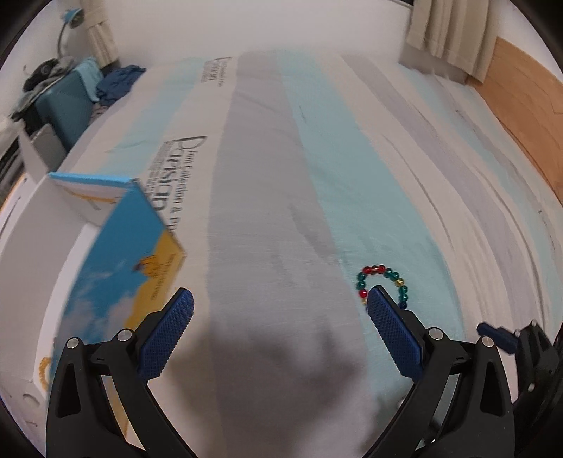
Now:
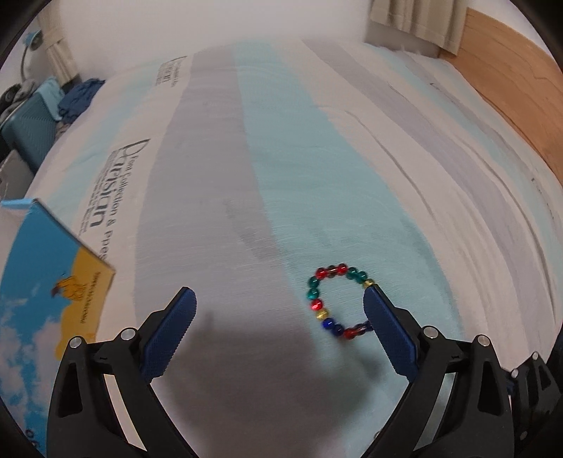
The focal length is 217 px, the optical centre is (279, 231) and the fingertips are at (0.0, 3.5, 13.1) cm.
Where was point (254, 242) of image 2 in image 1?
[316, 242]
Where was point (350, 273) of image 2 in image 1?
[387, 273]
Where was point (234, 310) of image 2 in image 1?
[299, 295]
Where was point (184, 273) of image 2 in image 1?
[254, 262]
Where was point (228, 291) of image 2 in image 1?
[294, 279]
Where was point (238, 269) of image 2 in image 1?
[302, 262]
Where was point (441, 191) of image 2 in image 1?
[456, 216]
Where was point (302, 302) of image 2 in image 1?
[352, 292]
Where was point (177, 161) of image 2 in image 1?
[240, 163]
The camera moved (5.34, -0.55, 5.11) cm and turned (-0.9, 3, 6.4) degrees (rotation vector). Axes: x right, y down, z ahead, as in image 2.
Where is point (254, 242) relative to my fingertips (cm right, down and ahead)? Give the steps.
Same point in image 1: (316, 242)
Lens distortion: small
Without the rotation = (316, 242) rotated by (0.9, -3, -6.4) degrees = (305, 235)
Disparity in x = 305 - 254 = 51 px
Pixels from centre = 305 - 279 = 26 px
Depth = (focal length × move right - pixels from centre × move ahead) / disparity = (217 × 5.34 - 26 × 5.11) / 51 = (1158.78 - 132.86) / 51 = 1025.92 / 51 = 20.1 cm
Right of the camera = (x - centre x) × depth / focal length = (254 - 279) × 20.1 / 217 = -2.3 cm
Down from the camera = (y - centre y) × depth / focal length = (242 - 231) × 20.1 / 217 = 1.0 cm
Offset = (right, down, depth) - fingertips = (-2.3, 1.0, 20.1) - (0.0, 3.5, 13.1) = (-2.3, -2.5, 7.0) cm
Between the fingers? no
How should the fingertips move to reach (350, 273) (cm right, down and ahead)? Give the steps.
Same point in image 1: (387, 273)
Lens distortion: too large to triangulate
Estimated depth ≈ 17.7 cm
Right of the camera ≈ 6.1 cm
Down from the camera ≈ 3.6 cm
Offset = (right, down, depth) - fingertips = (6.1, 3.6, 17.7) - (0.0, 3.5, 13.1) = (6.1, 0.1, 4.6) cm
Between the fingers? no
